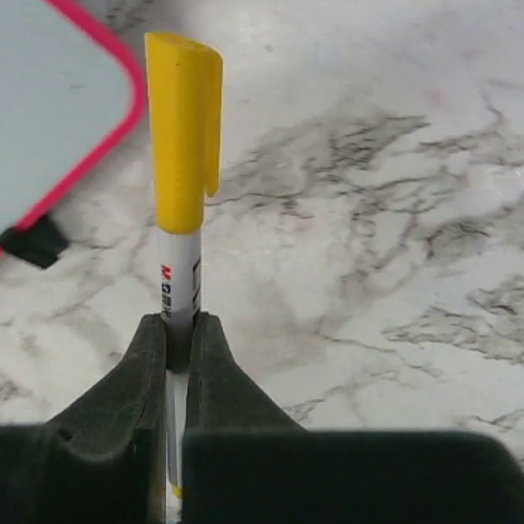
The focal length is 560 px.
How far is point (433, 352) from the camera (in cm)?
26.0
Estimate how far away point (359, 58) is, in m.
0.222
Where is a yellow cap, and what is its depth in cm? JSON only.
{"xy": [182, 67], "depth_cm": 10.3}
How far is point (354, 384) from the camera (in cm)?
28.0
